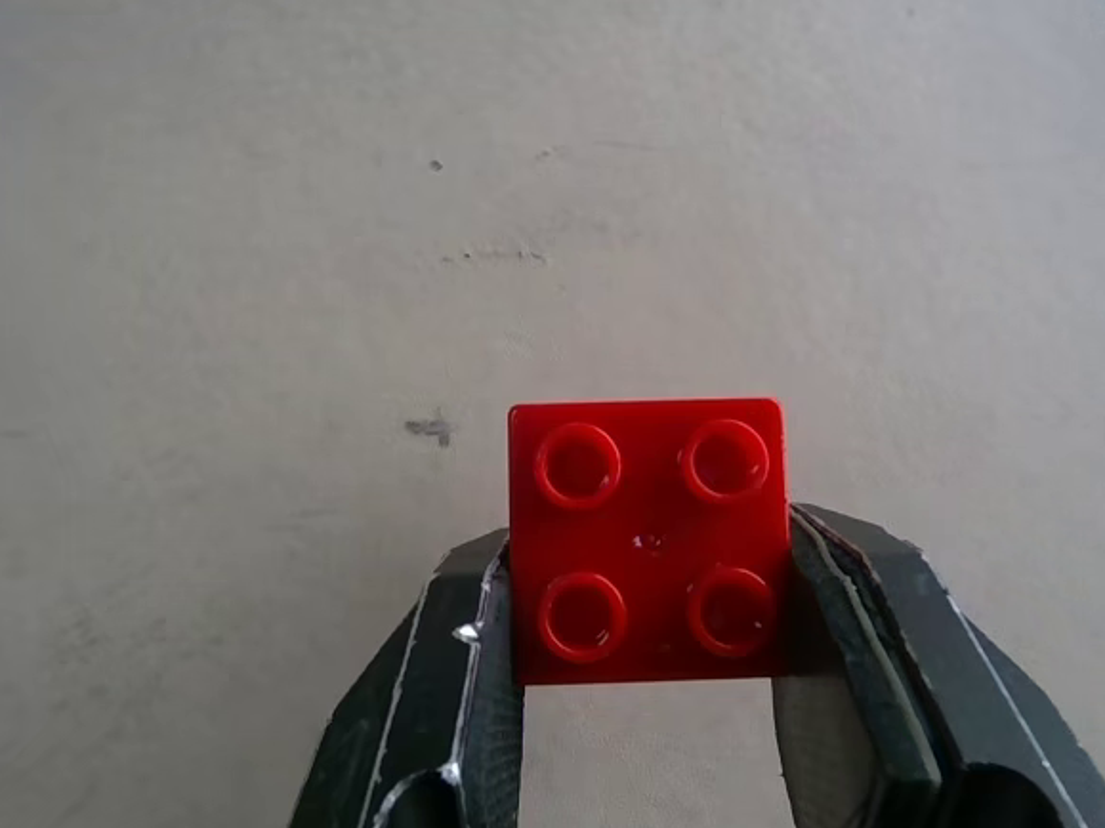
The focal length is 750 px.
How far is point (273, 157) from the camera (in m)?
0.143
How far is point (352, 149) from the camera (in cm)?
14.5
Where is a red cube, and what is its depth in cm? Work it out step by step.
Pixel: (651, 563)
Opposite edges: (646, 401), (654, 679)
Apparent size = √((654 - 646)² + (679 - 401)²) = 278 px
Physical size ≈ 3.1 cm
Distance = focal length × physical size / apparent size = 750 × 3.1 / 278 = 8.4 cm
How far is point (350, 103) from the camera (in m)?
0.146
